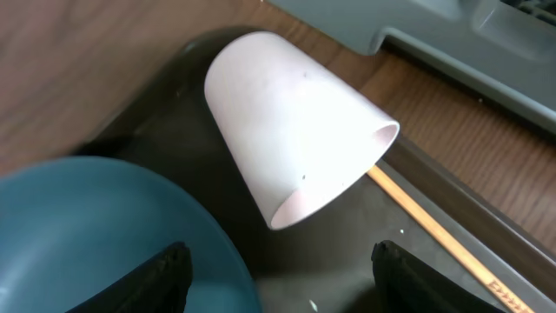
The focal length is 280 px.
Which half of the frame is the worse place to drop a tool that must not touch the wooden chopstick seen at (439,233), right or left? Answer: Right.
If this photo were cut into a left photo and a right photo, which one, left or right, would the wooden chopstick seen at (439,233) mostly fit into? Answer: Right.
